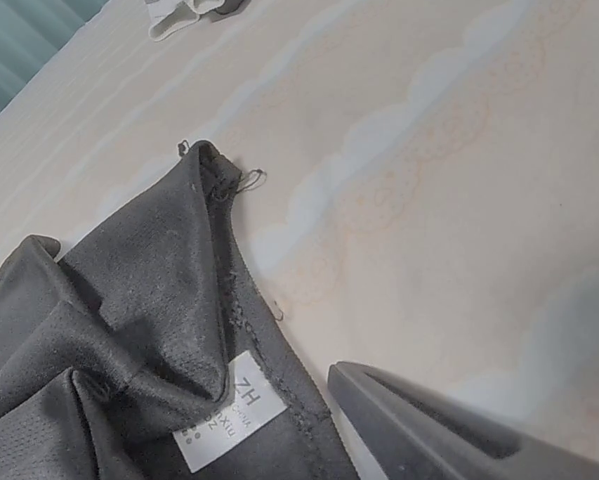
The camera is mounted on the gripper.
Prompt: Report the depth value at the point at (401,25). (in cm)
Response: 14.0 centimeters.

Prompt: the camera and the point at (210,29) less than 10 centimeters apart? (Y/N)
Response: N.

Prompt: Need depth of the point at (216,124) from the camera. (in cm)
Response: 16.4 centimeters.

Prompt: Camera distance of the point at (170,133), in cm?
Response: 18.0 centimeters.

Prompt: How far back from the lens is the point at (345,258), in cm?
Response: 10.2 centimeters.

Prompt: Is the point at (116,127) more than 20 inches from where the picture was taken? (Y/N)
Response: N.

